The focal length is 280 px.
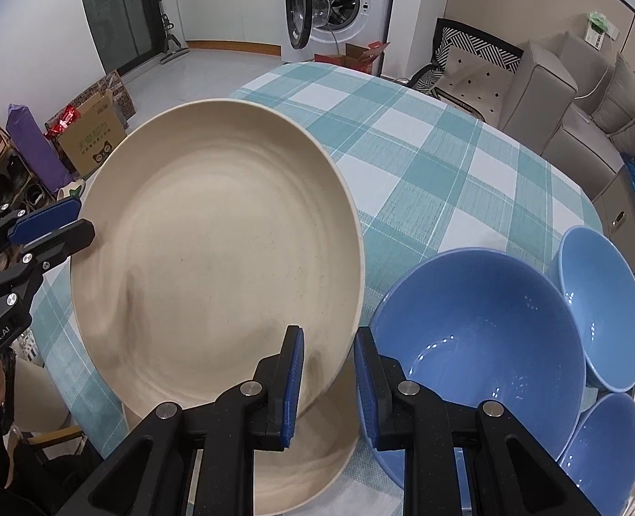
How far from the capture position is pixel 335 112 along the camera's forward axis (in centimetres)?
38.7

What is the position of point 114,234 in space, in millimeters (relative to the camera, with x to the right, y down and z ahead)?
(-146, -18, 163)

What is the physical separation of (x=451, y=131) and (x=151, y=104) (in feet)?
5.504

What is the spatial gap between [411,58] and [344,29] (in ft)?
1.185

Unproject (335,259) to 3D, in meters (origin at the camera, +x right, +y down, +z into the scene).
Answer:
(0.009, 0.001, 0.139)

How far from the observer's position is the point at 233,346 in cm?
14.8

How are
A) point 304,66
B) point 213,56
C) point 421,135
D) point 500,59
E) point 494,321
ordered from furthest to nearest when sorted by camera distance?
1. point 213,56
2. point 500,59
3. point 304,66
4. point 421,135
5. point 494,321

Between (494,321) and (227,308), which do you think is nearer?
(227,308)

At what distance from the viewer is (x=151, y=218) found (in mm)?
163

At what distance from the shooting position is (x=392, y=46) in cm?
104.3

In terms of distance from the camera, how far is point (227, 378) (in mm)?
146

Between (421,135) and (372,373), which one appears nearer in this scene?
(372,373)

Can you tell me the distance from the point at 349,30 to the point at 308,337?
1.481m

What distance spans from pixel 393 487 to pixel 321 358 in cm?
15.1

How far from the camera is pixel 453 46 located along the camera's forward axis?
119.7 centimetres

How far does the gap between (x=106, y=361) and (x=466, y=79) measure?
200.6cm

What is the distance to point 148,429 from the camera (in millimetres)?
55

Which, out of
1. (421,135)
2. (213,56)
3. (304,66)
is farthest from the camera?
(213,56)

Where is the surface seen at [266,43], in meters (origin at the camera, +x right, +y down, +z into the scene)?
(-0.354, -1.431, 1.454)

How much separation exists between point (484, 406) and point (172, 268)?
0.566 feet

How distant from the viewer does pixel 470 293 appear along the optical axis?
0.183 meters

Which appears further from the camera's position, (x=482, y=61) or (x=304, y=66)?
(x=482, y=61)

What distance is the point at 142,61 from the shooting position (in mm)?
1537
